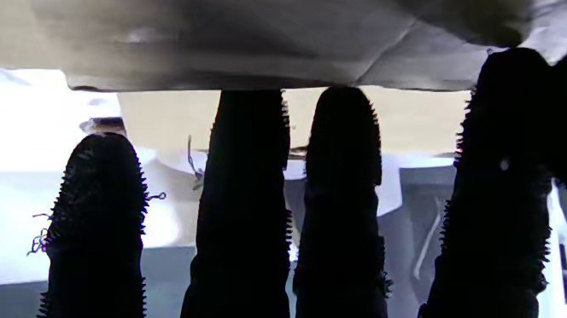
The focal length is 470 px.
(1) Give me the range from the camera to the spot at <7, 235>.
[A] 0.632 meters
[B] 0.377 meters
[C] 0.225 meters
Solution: [A]
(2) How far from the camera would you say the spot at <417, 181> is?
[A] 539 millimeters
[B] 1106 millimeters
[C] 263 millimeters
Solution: [B]
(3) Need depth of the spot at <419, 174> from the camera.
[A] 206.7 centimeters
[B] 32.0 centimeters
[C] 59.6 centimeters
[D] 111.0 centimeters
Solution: [D]
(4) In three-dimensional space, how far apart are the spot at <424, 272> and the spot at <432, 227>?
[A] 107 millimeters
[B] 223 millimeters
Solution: [A]
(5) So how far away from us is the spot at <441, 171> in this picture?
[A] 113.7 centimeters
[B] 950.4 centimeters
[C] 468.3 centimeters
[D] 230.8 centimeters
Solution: [A]
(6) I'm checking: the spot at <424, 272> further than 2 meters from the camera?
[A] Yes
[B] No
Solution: [B]
